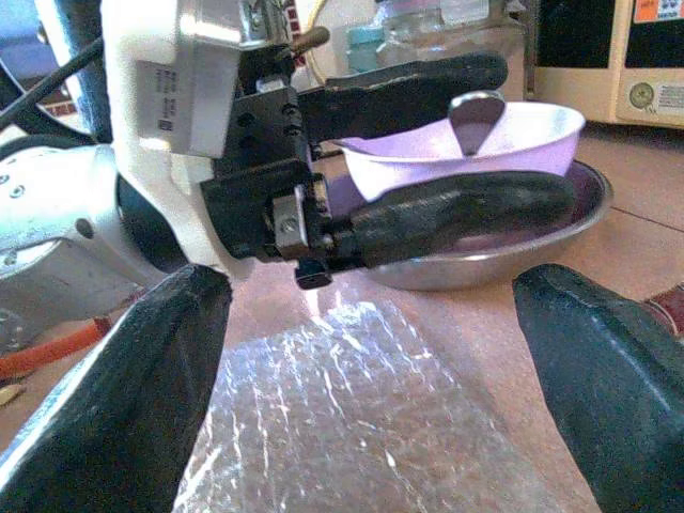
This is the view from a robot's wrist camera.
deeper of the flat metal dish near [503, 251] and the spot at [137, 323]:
The flat metal dish near [503, 251].
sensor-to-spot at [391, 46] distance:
16.1 inches.
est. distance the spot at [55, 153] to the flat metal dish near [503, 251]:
7.2 inches.
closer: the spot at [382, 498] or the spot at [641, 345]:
The spot at [641, 345].
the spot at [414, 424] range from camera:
6.1 inches.
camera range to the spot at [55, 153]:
5.9 inches.
